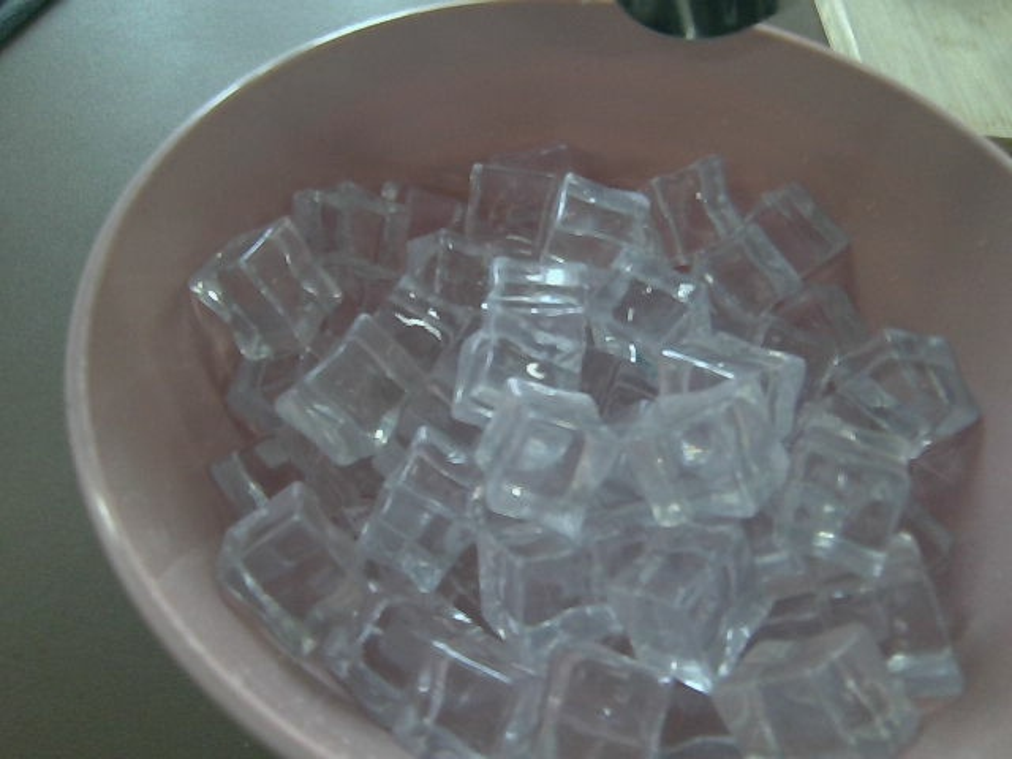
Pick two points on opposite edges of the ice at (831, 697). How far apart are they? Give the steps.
True size: about 3.1 cm
Opposite edges: (724, 719), (896, 684)
Apparent size = sqrt((896 - 724)^2 + (719 - 684)^2) = 176 px
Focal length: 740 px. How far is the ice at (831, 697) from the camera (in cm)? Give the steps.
Distance = focal length * true size / apparent size = 740 * 3.1 / 176 = 13.0 cm
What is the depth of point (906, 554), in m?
0.149
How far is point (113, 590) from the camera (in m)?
0.202
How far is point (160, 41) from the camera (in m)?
0.347
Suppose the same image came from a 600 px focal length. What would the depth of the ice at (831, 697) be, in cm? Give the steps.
Distance = focal length * true size / apparent size = 600 * 3.1 / 176 = 10.6 cm
